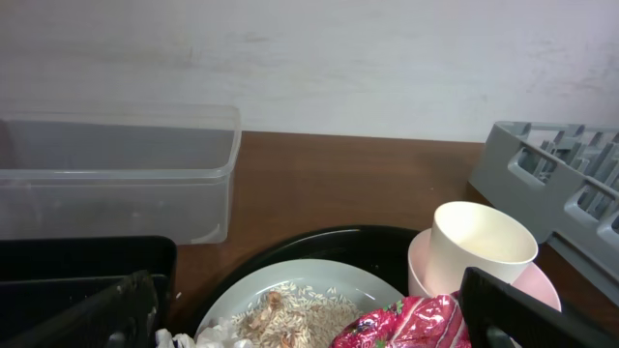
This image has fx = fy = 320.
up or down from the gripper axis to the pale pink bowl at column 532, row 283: Down
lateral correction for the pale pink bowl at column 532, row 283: Right
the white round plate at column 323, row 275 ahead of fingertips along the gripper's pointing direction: 15.8 cm
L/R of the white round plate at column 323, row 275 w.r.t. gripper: Right
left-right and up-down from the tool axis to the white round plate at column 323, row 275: 1.3 cm to the right and 14.6 cm down
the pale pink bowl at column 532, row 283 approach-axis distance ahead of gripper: 13.3 cm
